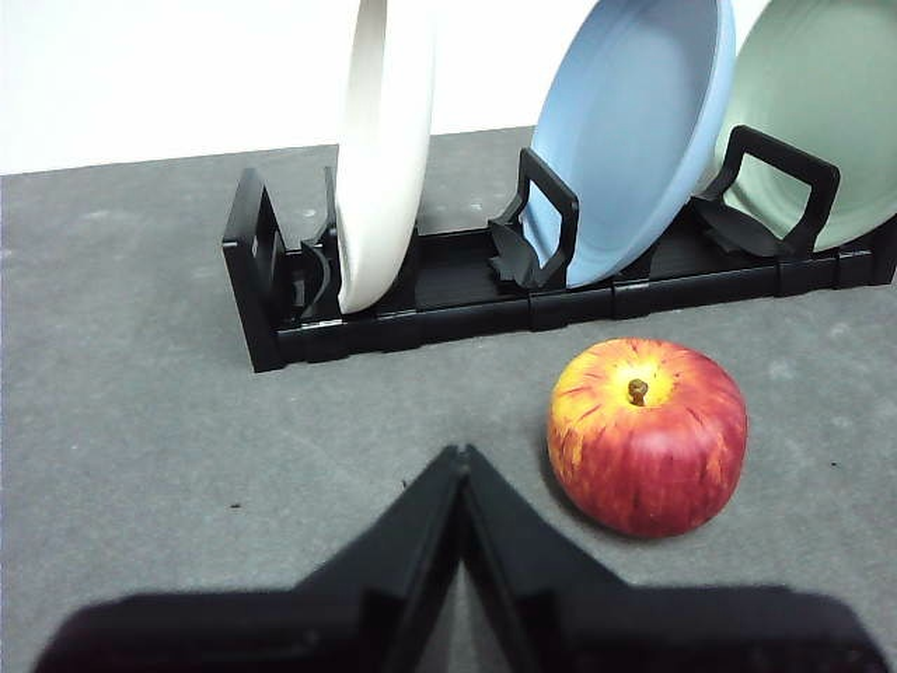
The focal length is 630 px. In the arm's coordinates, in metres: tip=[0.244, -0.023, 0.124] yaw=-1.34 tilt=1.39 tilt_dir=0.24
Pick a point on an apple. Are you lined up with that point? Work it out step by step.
Apple: at (645, 435)
Going straight down, the gripper lands: below the image
Error right in the image ~ 0.061 m
Error up in the image ~ 0.080 m
Image right, in the arm's axes = (cos(yaw), sin(yaw)) = (cos(-1.34), sin(-1.34)) = (0.229, -0.973)
Image up, in the arm's axes = (-sin(yaw), cos(yaw)) = (0.973, 0.229)
Move = error right * image right + error up * image up = 0.061 * (0.229, -0.973) + 0.080 * (0.973, 0.229) = (0.092, -0.041) m
Target = tip + move = (0.244, -0.023) + (0.092, -0.041) = (0.336, -0.064) m
Length of the move = sqrt(0.092**2 + (-0.041)**2) = 0.101 m
Lined up (within 0.02 m)? 0.101 >= 0.02, so no
